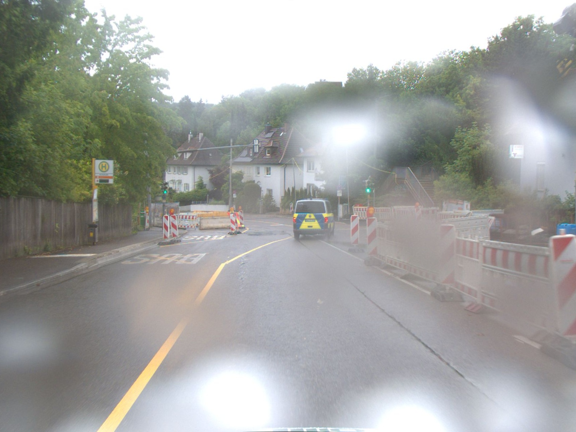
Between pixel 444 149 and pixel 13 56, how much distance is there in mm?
39029

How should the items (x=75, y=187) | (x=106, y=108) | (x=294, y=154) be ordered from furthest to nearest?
(x=294, y=154)
(x=106, y=108)
(x=75, y=187)

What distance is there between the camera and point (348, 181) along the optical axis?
2000 inches

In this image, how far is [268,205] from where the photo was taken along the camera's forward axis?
75028 millimetres

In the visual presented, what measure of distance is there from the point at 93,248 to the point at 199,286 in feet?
36.1

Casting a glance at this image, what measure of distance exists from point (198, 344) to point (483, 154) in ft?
91.8

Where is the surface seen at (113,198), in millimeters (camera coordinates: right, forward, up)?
(-7872, 26261, 774)

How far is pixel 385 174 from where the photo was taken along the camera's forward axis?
186ft

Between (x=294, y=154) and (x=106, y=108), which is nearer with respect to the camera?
(x=106, y=108)

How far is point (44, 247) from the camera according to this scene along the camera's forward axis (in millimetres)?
18175

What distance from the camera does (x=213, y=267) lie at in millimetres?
15631

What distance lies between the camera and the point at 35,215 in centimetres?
1811

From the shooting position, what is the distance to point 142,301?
1003 cm

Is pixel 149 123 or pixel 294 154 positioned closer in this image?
pixel 149 123

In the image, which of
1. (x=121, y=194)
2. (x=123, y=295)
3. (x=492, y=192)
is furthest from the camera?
(x=492, y=192)

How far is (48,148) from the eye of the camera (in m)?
16.1

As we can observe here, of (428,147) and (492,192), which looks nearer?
(492,192)

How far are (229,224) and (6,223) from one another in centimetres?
2802

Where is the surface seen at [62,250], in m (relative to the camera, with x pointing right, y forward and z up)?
(-7.85, 20.29, -1.13)

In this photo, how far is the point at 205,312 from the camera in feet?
29.0

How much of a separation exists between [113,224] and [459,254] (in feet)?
70.8

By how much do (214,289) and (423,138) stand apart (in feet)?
122

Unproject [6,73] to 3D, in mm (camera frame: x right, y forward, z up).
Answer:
(-5180, 10688, 2496)
